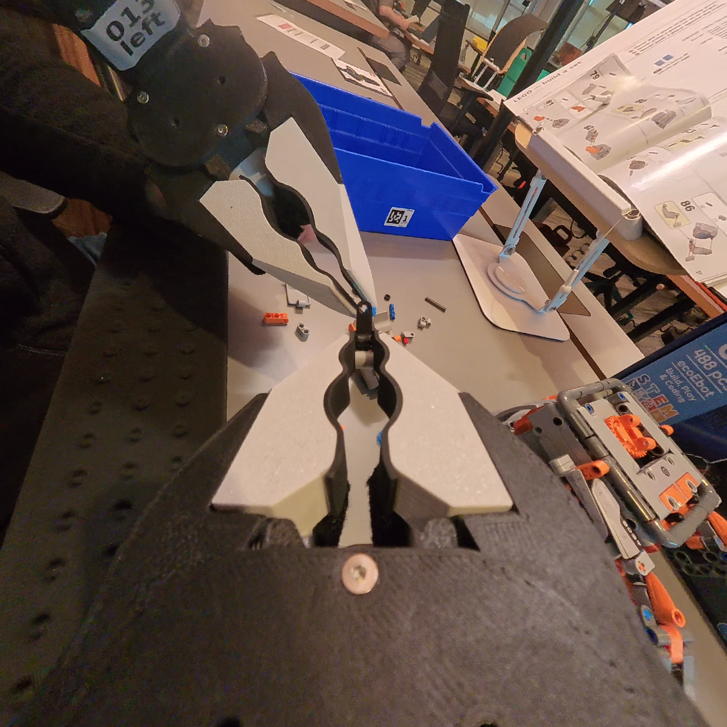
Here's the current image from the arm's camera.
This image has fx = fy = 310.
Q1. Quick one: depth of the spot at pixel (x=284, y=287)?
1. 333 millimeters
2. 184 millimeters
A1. 1

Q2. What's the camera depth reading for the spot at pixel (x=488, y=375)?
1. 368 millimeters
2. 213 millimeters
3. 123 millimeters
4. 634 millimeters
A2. 1

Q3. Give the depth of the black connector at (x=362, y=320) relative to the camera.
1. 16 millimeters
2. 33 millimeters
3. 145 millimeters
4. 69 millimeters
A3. 3

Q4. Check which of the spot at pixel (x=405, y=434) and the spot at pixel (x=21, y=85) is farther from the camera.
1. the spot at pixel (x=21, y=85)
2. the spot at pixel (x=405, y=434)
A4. 1

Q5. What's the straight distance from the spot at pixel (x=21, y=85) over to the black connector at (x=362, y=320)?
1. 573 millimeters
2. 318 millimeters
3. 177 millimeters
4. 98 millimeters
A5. 2

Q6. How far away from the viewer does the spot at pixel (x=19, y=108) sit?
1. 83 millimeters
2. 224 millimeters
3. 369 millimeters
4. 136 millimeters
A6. 2

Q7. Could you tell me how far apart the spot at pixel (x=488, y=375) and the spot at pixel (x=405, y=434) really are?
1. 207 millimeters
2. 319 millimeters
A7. 2

